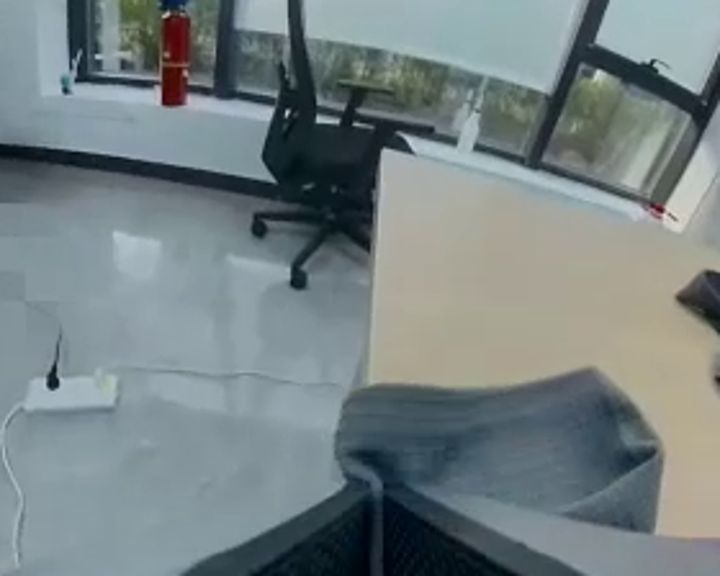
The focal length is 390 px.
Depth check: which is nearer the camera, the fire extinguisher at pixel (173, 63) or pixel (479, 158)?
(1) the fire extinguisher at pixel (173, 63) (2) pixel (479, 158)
1
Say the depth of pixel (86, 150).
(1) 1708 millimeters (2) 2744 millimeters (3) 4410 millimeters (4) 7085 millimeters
1
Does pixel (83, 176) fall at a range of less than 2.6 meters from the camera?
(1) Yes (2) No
1
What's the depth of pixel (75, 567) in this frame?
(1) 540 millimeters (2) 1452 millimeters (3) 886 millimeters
1
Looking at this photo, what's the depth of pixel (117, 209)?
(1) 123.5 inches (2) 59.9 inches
2
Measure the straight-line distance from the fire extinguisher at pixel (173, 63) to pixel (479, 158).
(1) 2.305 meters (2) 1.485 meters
2
